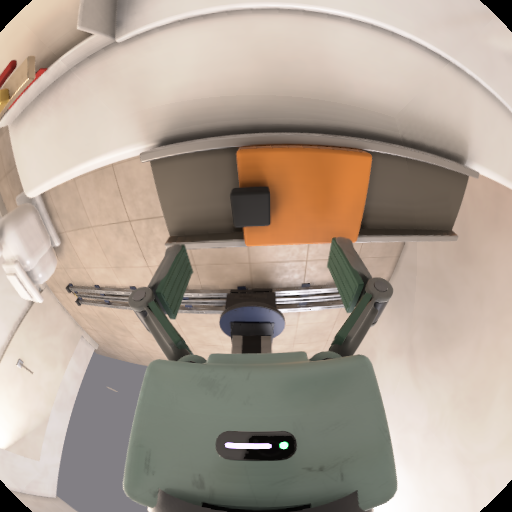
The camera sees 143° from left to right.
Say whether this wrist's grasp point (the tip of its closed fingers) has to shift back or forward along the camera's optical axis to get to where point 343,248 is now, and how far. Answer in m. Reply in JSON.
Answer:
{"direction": "back", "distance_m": 0.021}

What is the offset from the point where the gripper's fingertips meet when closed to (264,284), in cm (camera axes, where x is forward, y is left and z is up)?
(125.3, -5.6, -19.5)

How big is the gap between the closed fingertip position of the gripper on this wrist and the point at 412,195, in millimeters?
156

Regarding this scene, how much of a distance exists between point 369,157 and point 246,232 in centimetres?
10.1

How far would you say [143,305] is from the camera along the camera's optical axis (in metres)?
0.088

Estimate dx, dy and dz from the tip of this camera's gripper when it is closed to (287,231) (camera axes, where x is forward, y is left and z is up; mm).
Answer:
(9, -21, 17)

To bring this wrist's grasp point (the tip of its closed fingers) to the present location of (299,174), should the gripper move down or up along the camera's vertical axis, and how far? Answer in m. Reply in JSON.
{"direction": "up", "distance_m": 0.050}

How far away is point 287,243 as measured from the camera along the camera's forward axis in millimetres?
152

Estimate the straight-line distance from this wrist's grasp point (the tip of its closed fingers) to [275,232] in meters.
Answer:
0.022

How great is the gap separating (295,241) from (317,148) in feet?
0.226

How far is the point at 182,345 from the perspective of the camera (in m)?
0.076

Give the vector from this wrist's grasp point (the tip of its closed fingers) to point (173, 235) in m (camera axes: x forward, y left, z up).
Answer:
(0.041, 0.078, 0.018)

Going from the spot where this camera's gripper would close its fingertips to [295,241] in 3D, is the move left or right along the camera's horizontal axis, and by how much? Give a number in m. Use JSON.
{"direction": "right", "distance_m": 0.028}

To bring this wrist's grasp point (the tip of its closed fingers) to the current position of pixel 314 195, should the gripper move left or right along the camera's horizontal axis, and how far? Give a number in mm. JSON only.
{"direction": "right", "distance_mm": 37}

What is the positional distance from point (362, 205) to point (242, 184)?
86 millimetres

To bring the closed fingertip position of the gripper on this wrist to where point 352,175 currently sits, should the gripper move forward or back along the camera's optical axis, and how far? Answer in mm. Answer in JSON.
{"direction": "back", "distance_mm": 18}

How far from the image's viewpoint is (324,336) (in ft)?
6.042

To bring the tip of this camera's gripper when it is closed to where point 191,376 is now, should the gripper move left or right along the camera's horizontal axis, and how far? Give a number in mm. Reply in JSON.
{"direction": "left", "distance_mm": 20}

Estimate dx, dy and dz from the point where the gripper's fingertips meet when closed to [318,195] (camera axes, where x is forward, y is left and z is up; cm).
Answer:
(-0.8, -4.0, 3.9)

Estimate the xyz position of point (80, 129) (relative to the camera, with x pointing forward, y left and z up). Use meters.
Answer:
(0.113, 0.163, 0.117)
